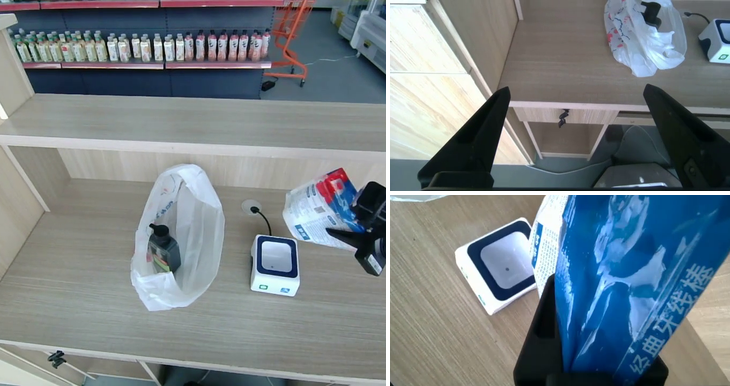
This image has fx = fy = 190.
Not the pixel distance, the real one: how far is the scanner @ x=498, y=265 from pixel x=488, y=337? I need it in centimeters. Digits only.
10.9
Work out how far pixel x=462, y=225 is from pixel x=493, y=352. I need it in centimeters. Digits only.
19.7
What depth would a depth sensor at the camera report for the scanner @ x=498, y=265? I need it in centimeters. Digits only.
23.8
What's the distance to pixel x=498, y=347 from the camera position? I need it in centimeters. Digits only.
27.5
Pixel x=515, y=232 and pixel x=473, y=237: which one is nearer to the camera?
pixel x=515, y=232
